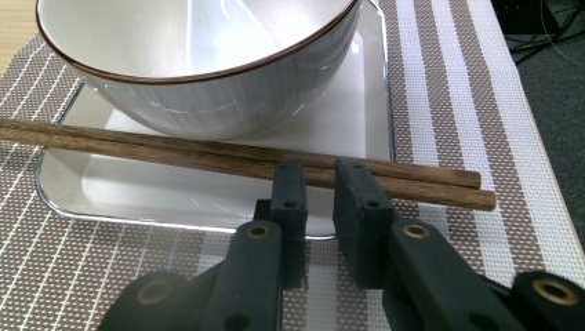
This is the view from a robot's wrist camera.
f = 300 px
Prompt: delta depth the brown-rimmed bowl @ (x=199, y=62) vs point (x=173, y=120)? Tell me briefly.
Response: Close to 4.1 centimetres.

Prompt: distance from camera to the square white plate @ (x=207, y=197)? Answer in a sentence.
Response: I'd say 13.5 centimetres.

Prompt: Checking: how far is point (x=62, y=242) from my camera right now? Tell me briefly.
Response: Close to 13.0 centimetres.

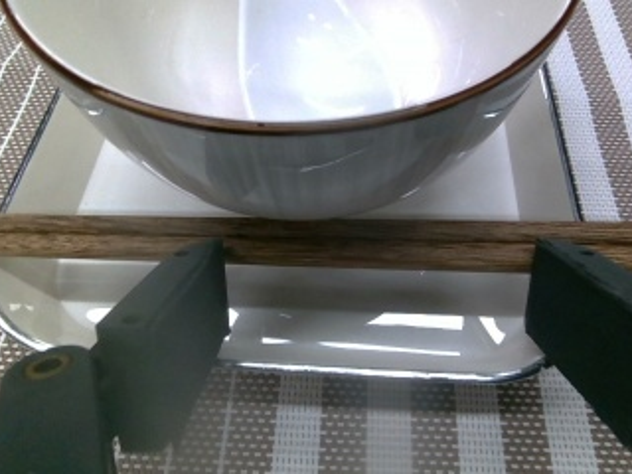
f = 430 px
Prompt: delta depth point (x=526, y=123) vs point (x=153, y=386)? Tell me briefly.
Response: Close to 7.3 centimetres.

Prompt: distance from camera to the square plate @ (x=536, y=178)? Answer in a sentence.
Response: I'd say 12.7 centimetres.

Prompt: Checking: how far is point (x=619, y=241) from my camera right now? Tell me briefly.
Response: Close to 8.6 centimetres.

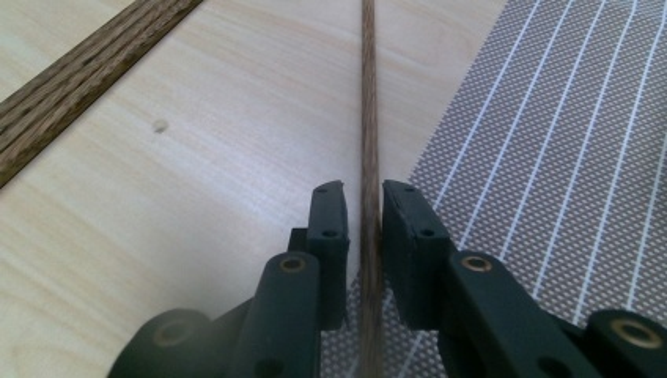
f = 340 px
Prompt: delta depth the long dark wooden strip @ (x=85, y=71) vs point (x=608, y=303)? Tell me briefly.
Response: Close to 3.4 centimetres.

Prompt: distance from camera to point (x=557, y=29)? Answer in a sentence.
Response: I'd say 15.1 centimetres.

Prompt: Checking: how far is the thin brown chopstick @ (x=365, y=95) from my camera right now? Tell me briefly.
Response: Close to 13.7 centimetres.

